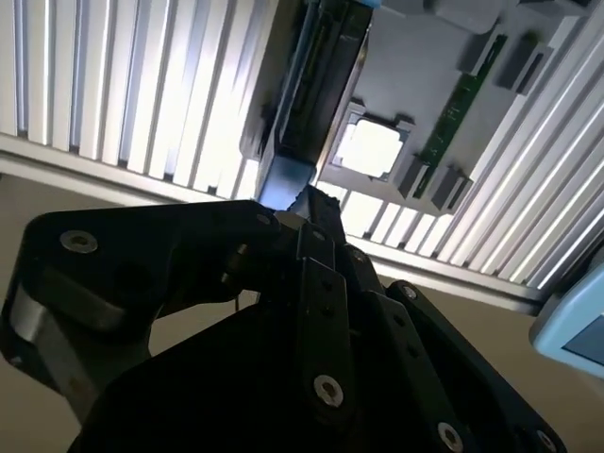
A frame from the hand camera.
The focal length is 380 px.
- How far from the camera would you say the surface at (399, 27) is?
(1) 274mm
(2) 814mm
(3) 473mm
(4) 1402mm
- 1
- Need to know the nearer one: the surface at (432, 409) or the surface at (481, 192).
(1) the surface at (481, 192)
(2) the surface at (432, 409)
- 2
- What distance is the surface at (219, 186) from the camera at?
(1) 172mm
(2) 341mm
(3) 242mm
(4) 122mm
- 2
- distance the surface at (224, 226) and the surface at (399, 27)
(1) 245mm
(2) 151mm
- 1
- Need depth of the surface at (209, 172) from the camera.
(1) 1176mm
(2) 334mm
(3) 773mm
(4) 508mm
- 2
